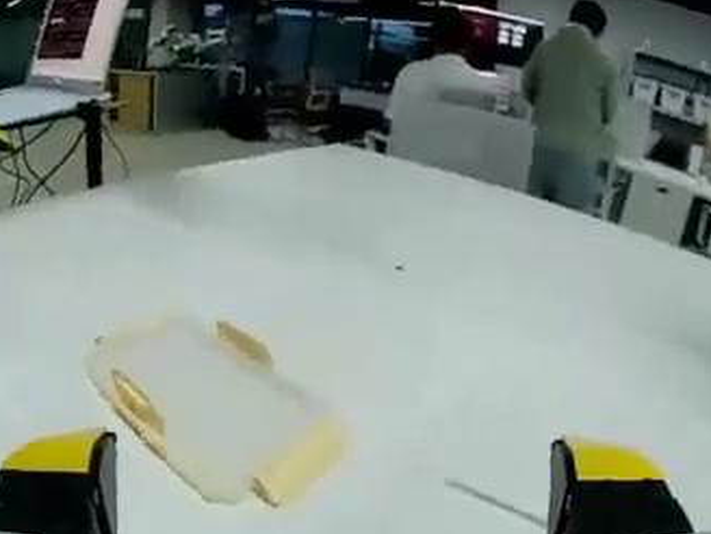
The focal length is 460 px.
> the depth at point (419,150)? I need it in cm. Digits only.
146.4
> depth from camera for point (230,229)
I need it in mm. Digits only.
599
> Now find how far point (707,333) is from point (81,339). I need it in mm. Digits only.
737
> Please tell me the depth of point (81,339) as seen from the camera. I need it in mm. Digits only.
331
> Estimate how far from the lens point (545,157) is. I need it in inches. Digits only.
93.4
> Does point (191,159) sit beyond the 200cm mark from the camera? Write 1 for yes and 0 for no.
1
